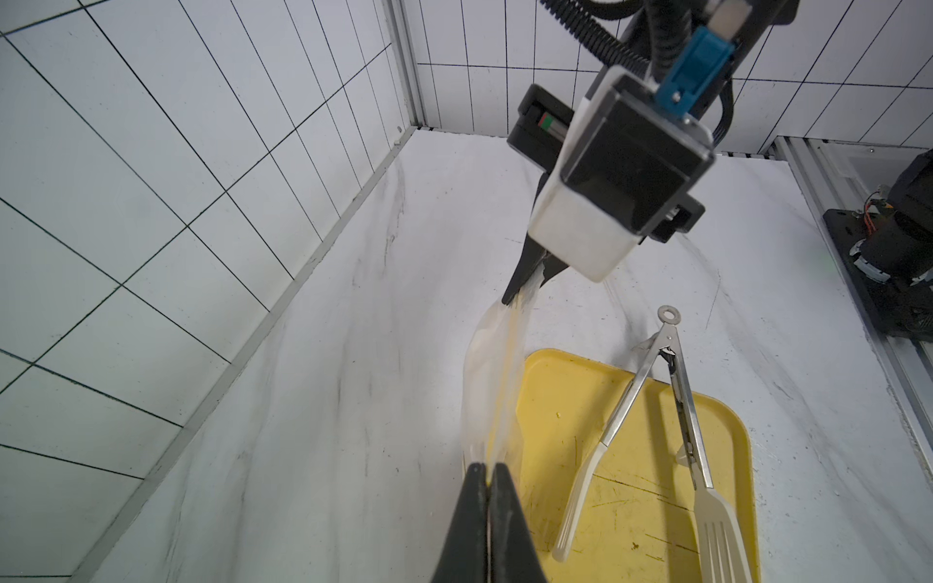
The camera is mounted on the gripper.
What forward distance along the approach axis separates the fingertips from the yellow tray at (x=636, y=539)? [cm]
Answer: 9.5 cm
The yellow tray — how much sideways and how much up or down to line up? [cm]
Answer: Right: 12.9 cm, then down: 20.8 cm
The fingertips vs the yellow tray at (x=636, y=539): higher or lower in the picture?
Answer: Higher
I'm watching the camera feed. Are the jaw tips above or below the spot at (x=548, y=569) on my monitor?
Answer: Above
